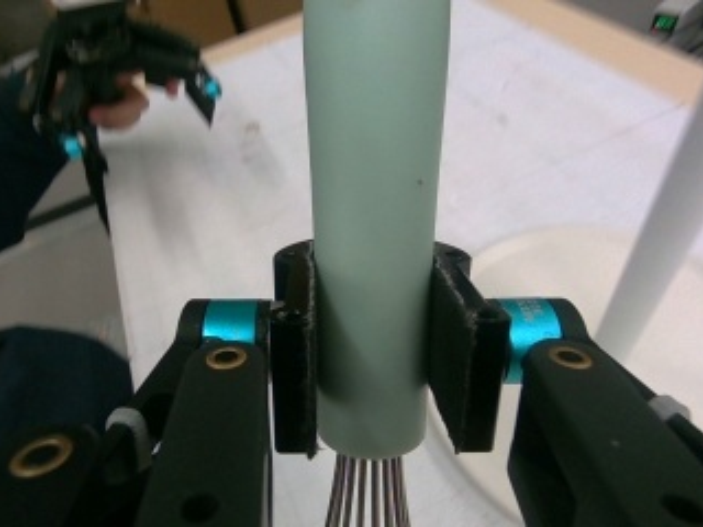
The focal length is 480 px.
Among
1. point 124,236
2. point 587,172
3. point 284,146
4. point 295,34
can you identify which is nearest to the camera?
point 587,172

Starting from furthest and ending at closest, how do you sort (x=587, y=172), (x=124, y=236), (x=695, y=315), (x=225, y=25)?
(x=225, y=25), (x=124, y=236), (x=587, y=172), (x=695, y=315)

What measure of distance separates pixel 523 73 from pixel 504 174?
157 mm

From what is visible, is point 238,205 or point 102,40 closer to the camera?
point 102,40

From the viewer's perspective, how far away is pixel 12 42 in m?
2.14

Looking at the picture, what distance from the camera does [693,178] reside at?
0.18m

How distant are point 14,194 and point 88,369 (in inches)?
7.33

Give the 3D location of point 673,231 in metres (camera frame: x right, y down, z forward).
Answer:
(0.125, -0.012, 0.194)

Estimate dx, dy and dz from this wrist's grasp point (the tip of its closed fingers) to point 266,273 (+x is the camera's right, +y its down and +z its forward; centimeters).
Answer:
(-6.8, 0.1, 26.3)

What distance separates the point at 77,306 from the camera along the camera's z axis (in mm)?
1260

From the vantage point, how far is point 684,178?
0.18 m

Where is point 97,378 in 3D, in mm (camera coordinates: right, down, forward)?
(-233, 106, 421)

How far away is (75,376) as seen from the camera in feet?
1.37

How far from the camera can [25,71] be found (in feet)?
1.33

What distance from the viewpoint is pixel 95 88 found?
0.36 meters

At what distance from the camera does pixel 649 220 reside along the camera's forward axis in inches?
7.93

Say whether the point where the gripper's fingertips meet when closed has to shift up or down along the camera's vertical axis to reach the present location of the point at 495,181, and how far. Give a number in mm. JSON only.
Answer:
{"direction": "up", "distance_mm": 75}

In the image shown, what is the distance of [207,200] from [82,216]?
4.258 ft

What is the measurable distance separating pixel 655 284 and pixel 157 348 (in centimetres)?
30.9

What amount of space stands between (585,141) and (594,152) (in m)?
0.02

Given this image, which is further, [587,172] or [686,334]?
[587,172]

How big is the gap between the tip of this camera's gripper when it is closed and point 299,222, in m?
0.30

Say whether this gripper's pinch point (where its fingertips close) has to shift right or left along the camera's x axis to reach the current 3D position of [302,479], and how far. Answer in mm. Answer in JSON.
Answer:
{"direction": "left", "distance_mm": 29}

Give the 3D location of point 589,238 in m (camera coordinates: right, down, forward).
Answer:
(0.162, -0.017, 0.338)

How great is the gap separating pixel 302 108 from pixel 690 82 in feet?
1.20

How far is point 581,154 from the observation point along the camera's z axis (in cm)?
40.8

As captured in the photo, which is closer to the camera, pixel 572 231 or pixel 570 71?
pixel 572 231
